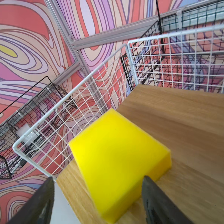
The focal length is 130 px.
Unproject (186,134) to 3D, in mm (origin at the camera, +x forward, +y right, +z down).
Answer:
(140, 75, 22)

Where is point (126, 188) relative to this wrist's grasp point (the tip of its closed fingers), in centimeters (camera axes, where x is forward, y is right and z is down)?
(0.3, 2.4, 0.4)

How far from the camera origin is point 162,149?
10.9 centimetres

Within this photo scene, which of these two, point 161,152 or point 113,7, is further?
point 113,7

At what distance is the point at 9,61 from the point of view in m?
0.444

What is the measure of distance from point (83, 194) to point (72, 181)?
23 mm

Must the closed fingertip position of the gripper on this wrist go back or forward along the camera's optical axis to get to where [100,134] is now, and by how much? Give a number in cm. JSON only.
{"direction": "forward", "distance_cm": 4.8}

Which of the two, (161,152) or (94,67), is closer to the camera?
(161,152)

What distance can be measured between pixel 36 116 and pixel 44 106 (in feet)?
0.184

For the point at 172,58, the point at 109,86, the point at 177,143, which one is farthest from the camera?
the point at 109,86

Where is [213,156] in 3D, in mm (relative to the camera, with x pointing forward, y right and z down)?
(119, 85, 36)

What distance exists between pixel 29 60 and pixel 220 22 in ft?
1.961

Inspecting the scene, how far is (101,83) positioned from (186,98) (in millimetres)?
566

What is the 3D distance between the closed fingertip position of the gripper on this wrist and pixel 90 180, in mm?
17

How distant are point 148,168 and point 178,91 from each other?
4.94 inches

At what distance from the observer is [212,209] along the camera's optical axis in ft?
0.319

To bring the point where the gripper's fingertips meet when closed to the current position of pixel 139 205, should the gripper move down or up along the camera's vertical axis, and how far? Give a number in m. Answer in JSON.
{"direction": "down", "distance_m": 0.023}

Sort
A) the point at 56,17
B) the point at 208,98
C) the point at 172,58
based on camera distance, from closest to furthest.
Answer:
1. the point at 208,98
2. the point at 172,58
3. the point at 56,17

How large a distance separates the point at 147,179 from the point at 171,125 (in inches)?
3.19

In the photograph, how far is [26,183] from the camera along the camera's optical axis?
596 millimetres

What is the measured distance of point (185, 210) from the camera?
10.0cm

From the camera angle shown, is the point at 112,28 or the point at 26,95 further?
the point at 26,95

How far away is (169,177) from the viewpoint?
0.117 metres

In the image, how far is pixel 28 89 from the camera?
1.676ft

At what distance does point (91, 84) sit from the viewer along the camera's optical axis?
708mm

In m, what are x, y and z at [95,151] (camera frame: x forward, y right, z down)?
(0.127, -0.018, 0.038)

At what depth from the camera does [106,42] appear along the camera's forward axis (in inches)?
17.97
